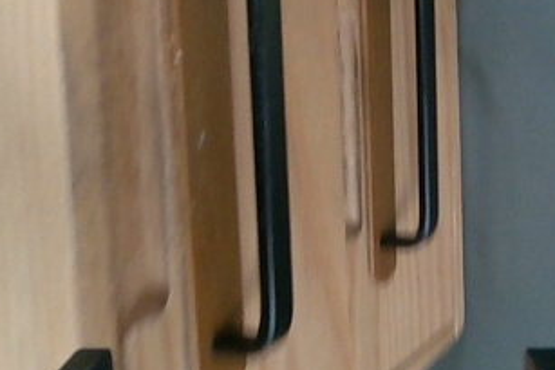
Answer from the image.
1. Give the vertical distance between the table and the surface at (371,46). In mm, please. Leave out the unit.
128
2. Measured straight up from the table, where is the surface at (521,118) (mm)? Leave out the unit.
0
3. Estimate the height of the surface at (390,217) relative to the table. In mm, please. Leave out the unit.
116
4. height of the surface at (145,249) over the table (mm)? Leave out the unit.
293
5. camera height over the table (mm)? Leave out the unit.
467
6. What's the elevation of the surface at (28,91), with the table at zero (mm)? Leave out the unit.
319
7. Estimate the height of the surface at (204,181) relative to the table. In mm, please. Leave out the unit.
263
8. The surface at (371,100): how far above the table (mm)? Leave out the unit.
130
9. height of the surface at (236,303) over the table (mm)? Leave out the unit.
250
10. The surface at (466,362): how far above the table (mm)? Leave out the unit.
0
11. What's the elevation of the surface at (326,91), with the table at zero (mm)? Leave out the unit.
174
